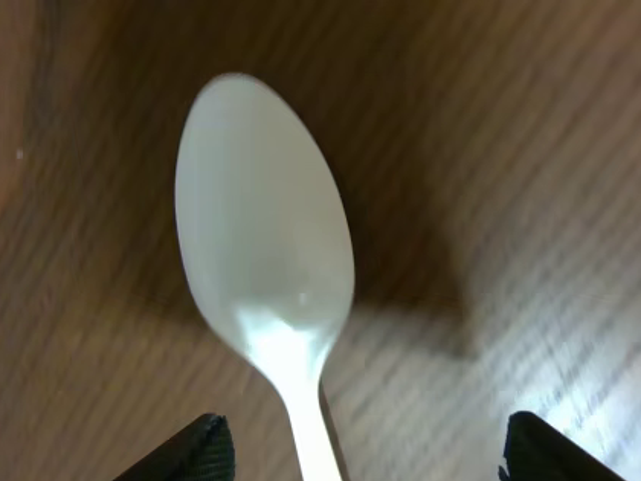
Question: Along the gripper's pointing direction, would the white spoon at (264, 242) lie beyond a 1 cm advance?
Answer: Yes

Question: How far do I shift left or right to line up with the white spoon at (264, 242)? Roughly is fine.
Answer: Left: 2 cm

